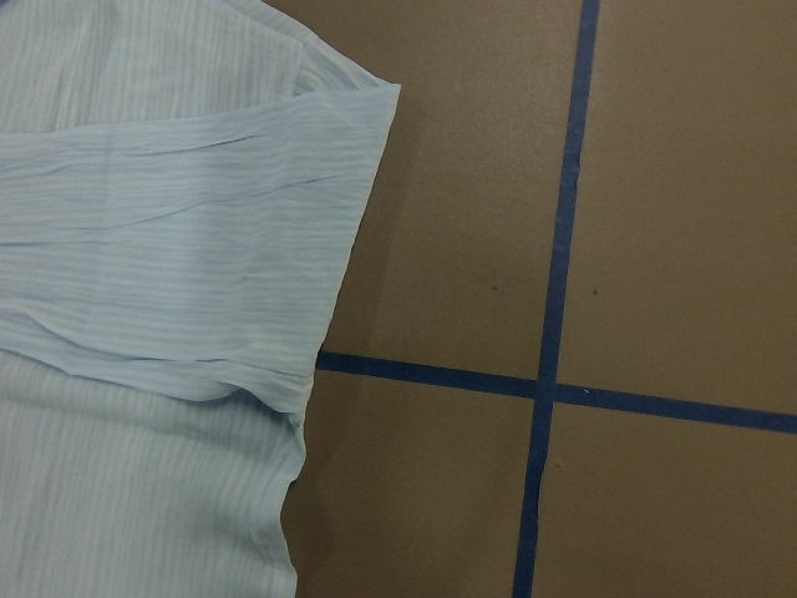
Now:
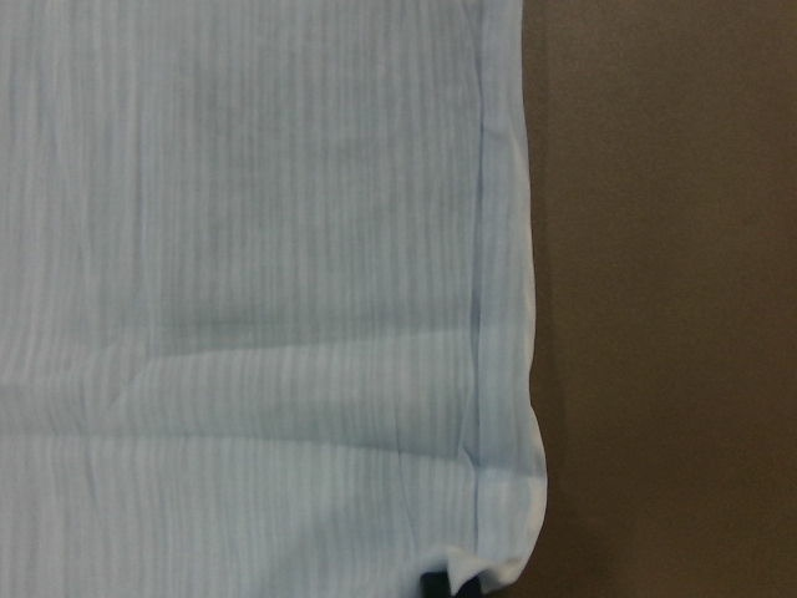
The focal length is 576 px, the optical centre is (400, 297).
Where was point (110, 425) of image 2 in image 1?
out of view
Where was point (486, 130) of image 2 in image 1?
out of view
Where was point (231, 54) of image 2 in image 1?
out of view
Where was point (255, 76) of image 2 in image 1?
out of view
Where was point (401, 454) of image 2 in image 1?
out of view
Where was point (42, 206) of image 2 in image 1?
out of view
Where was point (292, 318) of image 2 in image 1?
out of view
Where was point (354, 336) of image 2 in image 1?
out of view
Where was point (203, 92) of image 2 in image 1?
out of view
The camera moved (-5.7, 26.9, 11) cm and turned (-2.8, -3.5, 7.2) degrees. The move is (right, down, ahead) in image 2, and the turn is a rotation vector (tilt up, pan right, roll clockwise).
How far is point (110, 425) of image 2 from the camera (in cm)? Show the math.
Match in image 1: out of view, so can't triangulate
Depth by eye ≈ 19.4 cm
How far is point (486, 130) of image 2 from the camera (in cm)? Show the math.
Match in image 1: out of view, so can't triangulate
Depth by eye ≈ 18.9 cm
